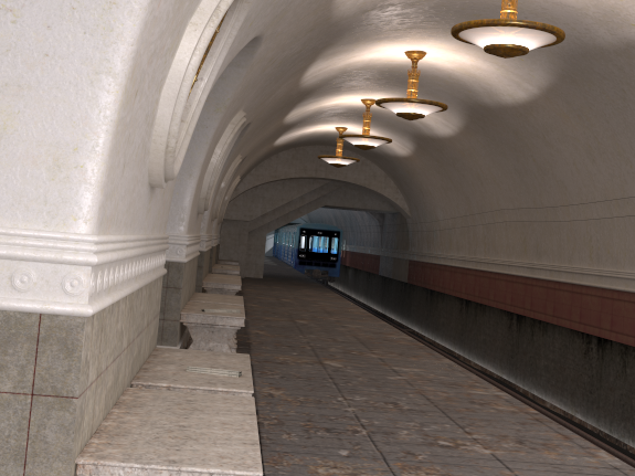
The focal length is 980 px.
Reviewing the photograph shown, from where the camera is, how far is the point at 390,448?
633cm

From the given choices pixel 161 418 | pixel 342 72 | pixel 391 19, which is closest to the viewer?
pixel 161 418

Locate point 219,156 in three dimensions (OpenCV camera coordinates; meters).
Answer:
(-1.03, -0.86, 10.25)

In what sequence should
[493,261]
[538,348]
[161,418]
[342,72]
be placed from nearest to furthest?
[161,418], [342,72], [538,348], [493,261]

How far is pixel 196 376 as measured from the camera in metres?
5.26

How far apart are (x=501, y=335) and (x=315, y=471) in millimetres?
13870

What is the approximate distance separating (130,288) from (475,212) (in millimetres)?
16876

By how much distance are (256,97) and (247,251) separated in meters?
18.9

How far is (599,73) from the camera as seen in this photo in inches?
441

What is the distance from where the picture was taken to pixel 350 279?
43.6 m

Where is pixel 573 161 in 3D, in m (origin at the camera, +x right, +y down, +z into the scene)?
(3.65, -1.09, 13.96)

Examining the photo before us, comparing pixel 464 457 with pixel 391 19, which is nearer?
pixel 464 457

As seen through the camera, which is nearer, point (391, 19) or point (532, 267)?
point (391, 19)

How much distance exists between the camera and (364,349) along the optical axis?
12176mm

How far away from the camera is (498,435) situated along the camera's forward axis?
714cm

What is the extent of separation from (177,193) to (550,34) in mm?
3662

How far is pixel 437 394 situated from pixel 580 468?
2.70 meters

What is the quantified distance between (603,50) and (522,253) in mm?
7381

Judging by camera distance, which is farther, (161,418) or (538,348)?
(538,348)

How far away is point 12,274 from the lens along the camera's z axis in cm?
312

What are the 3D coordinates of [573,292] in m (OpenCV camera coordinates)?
(3.86, 0.81, 14.89)

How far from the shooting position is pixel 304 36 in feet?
32.3

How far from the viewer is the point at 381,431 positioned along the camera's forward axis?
690 centimetres
